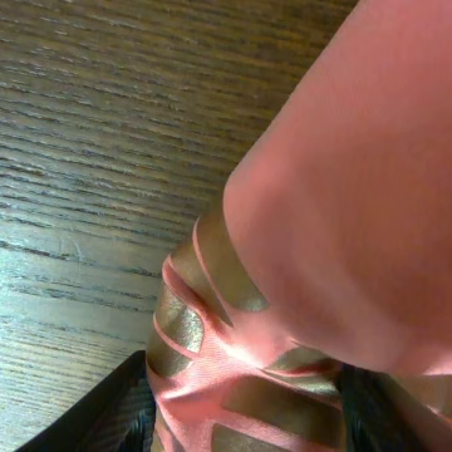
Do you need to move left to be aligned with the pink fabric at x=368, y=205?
No
